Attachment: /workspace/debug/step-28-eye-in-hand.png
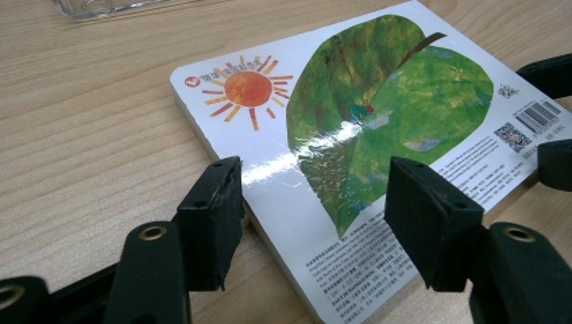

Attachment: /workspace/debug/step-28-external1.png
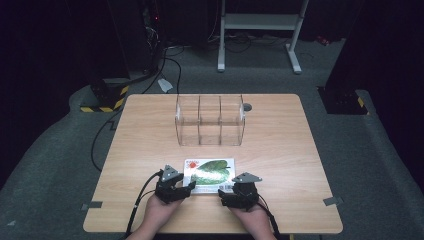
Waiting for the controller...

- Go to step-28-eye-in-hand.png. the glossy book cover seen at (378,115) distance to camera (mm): 133
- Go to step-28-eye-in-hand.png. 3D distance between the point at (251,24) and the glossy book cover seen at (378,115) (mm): 105
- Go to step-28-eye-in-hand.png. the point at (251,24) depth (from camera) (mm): 185
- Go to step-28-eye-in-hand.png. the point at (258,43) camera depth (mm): 175
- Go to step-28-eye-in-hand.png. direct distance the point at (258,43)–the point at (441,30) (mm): 118
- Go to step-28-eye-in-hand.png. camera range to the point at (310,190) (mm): 101
